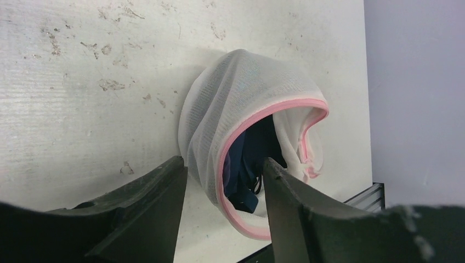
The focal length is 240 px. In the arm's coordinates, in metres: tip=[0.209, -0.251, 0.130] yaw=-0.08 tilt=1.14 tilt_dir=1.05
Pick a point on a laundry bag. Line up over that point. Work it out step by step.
Laundry bag: at (254, 107)
Going straight down, the gripper lands at: (220, 161)
Gap right in the image ≈ 0.018 m
Gap up in the image ≈ 0.036 m
Image right, in the arm's axes = (cos(yaw), sin(yaw)) = (cos(-0.08), sin(-0.08)) = (0.997, -0.080)
Image up, in the arm's axes = (-sin(yaw), cos(yaw)) = (0.080, 0.997)
Move = gap right × image right + gap up × image up = 0.018 × (0.997, -0.080) + 0.036 × (0.080, 0.997) = (0.021, 0.034) m
Target = tip + move = (0.209, -0.251) + (0.021, 0.034) = (0.230, -0.217) m
Distance to move = √(0.021² + 0.034²) = 0.040 m
Lined up before moving (within 0.02 m)? 0.040 ≥ 0.02, so no
